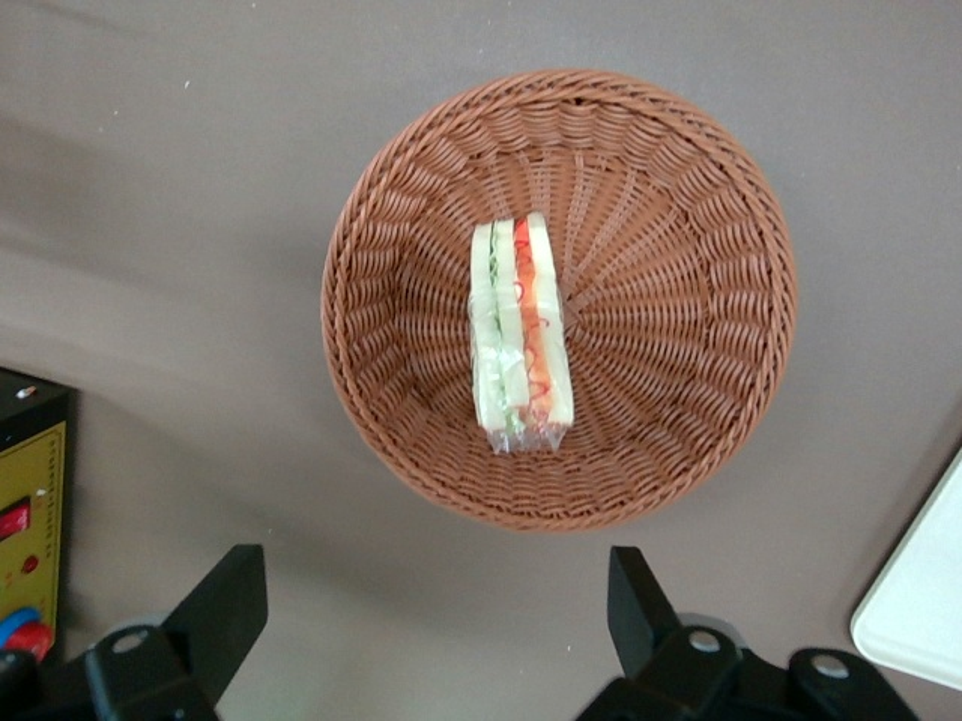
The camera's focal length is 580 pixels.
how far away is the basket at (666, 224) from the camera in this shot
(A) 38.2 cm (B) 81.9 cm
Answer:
(A) 38.2 cm
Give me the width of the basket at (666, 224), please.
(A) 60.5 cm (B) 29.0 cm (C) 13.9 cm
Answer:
(B) 29.0 cm
